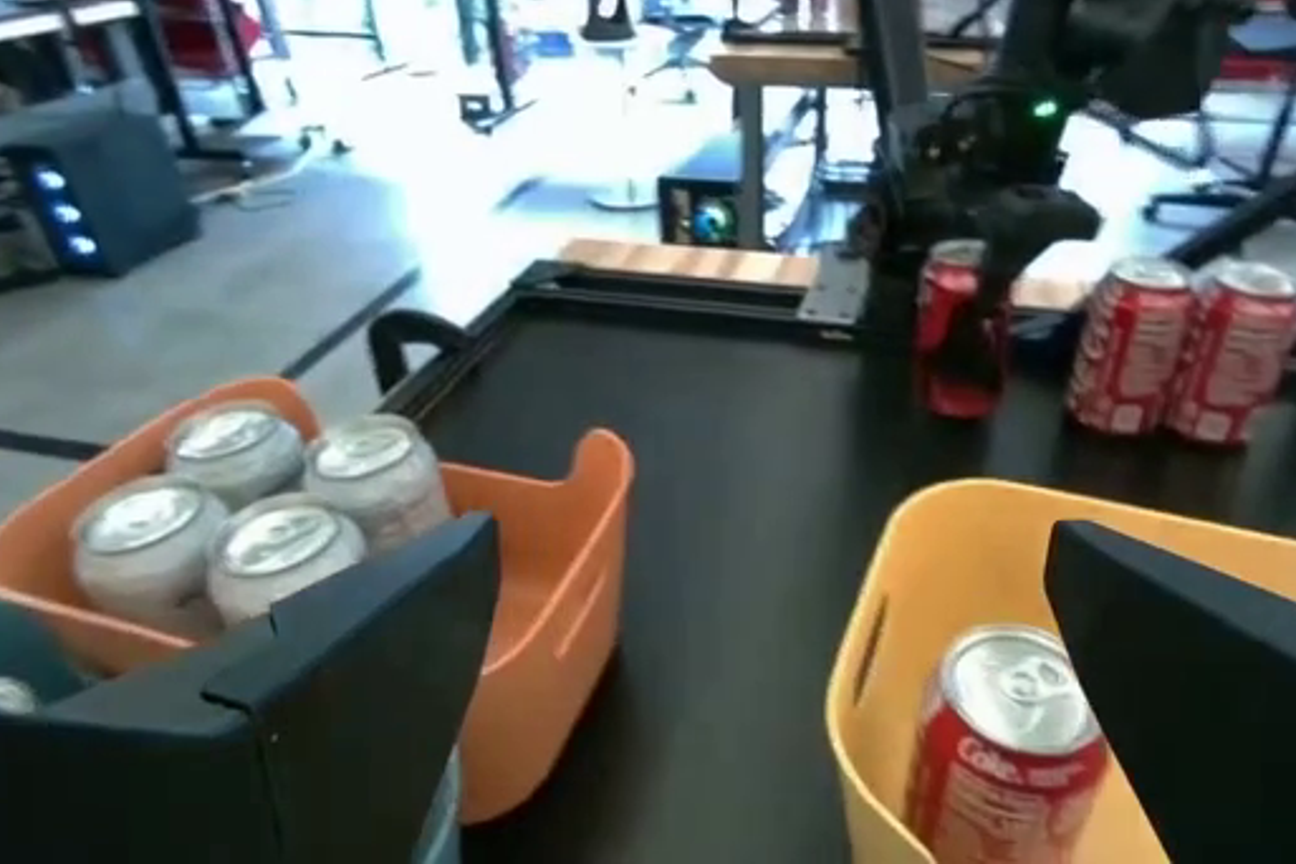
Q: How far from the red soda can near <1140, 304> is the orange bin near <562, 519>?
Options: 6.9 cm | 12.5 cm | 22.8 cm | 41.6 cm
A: 41.6 cm
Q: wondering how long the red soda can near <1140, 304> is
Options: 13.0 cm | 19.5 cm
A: 13.0 cm
